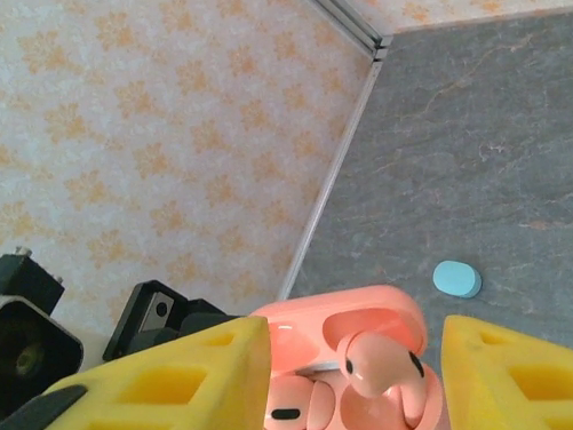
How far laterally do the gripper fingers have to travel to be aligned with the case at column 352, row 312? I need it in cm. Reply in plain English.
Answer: Approximately 0.1 centimeters left.
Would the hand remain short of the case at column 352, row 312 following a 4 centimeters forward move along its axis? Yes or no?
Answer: No
